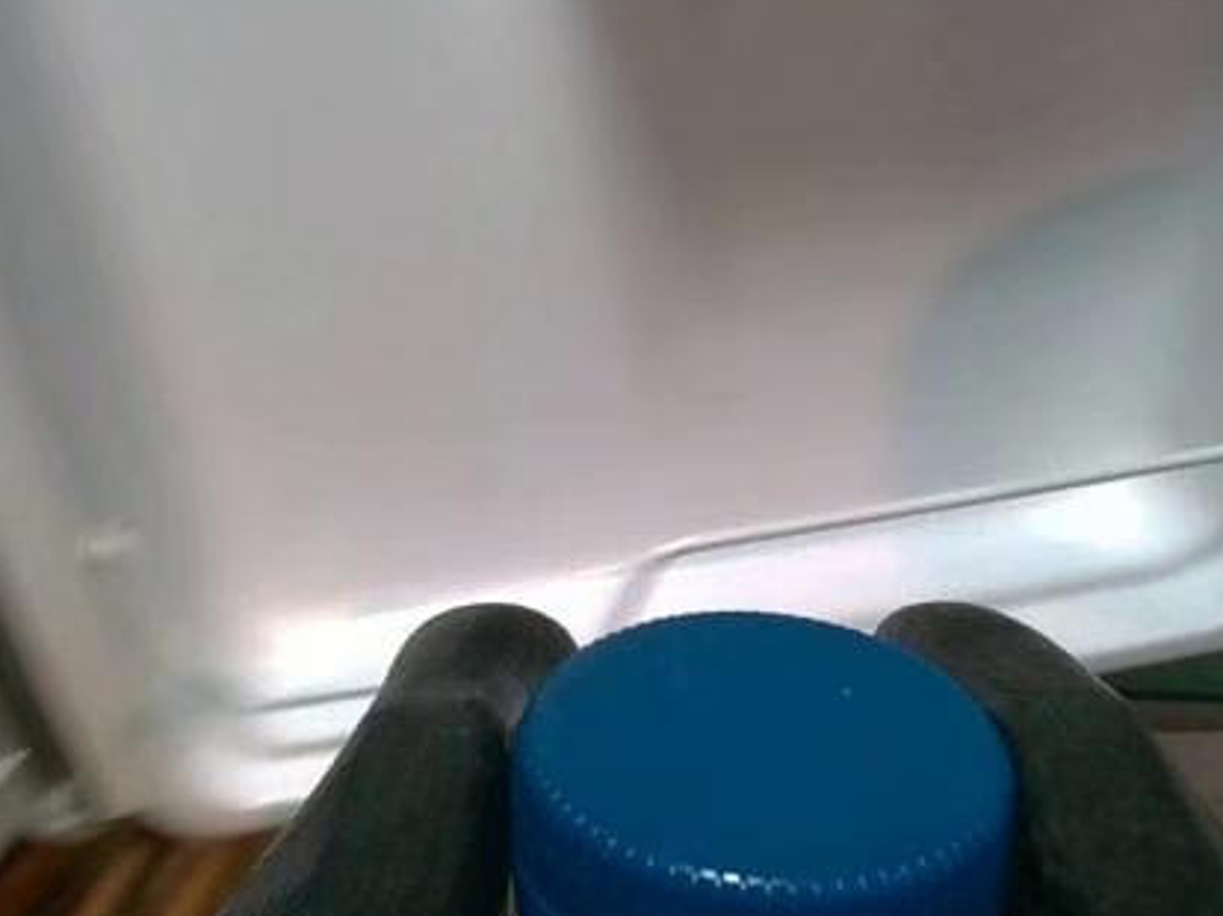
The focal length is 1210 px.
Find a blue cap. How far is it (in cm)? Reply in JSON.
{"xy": [766, 799], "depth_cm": 6.5}
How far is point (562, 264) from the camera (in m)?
0.268
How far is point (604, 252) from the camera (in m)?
0.268
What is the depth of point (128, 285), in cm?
25.1
